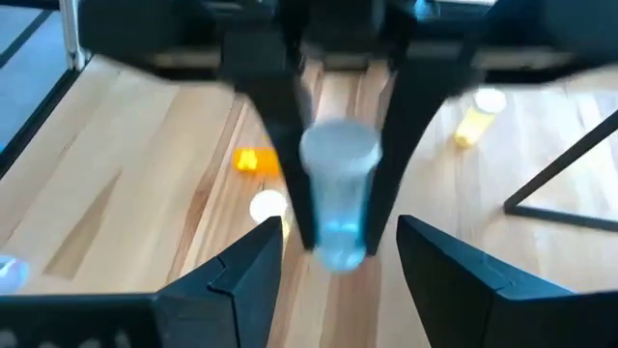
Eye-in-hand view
- true width of the white cap at column 340, row 143: 2.6 cm
- viewer distance to the white cap at column 340, row 143: 10.4 cm
- the white cap at column 340, row 143 to the yellow bottle at column 488, row 106 dist: 23.8 cm
